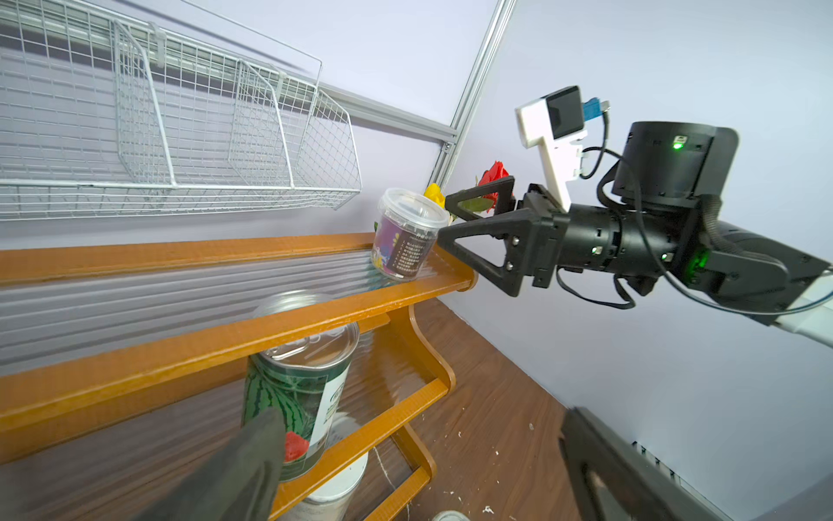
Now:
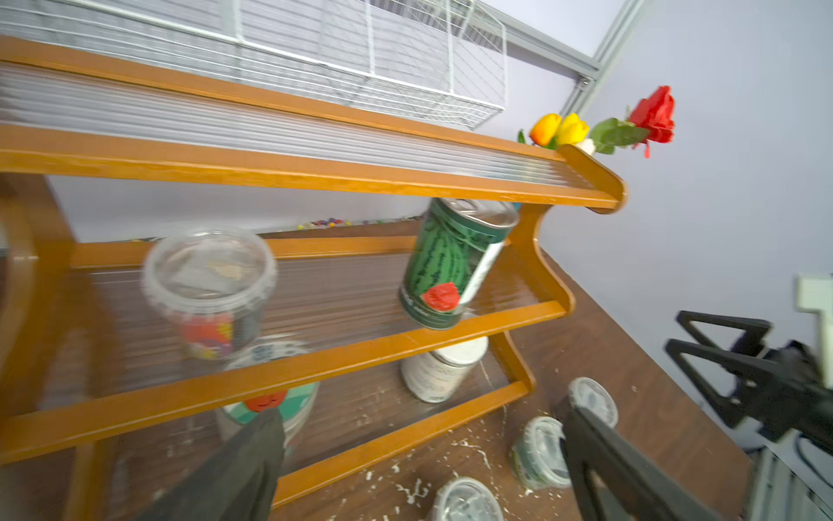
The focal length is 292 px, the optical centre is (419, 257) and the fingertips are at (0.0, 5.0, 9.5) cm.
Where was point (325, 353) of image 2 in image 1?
out of view
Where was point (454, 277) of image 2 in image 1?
[292, 426]
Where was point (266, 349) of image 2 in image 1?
out of view
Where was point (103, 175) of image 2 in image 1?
out of view
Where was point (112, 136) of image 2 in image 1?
out of view
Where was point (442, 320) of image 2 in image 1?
[294, 468]
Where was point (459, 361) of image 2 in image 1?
[334, 497]
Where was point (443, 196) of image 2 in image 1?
[248, 353]
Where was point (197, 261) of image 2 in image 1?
out of view
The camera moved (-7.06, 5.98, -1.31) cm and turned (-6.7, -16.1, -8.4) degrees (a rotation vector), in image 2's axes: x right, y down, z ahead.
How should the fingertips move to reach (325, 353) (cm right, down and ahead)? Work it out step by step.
In image 1: out of view, so can't triangulate
Depth ~ 23.4 cm
Right of the camera ~ -7.5 cm
Down from the camera ~ 7.2 cm
From the fingertips = (right, down, depth) - fingertips = (-7.5, 7.2, 23.4) - (0.0, 5.0, 9.5) = (-7.5, 2.2, 13.9) cm
Between the fingers? no
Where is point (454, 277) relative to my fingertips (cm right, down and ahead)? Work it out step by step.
In image 1: (292, 426)
Lens distortion: small
Corrected for the turn = (292, 426) rotated by (6.7, 16.1, 8.4) degrees = (367, 360)
Disparity in x = 367 - 454 = -87 px
Pixels from centre = 367 - 419 = -52 px
Depth = (focal length * move right - pixels from centre * move ahead) / disparity = (292 * (-7.06) - (-52) * (-1.31)) / (-87) = (-2061.52 - 68.12) / (-87) = -2129.64 / (-87) = 24.5 cm
Right of the camera = (x - centre x) * depth / focal length = (454 - 419) * 24.5 / 292 = 2.9 cm
Down from the camera = (y - centre y) * depth / focal length = (277 - 257) * 24.5 / 292 = 1.7 cm
From the fingertips = (right, down, depth) - fingertips = (2.9, 1.7, 24.5) - (0.0, 5.0, 9.5) = (2.9, -3.3, 15.0) cm
Between the fingers? no
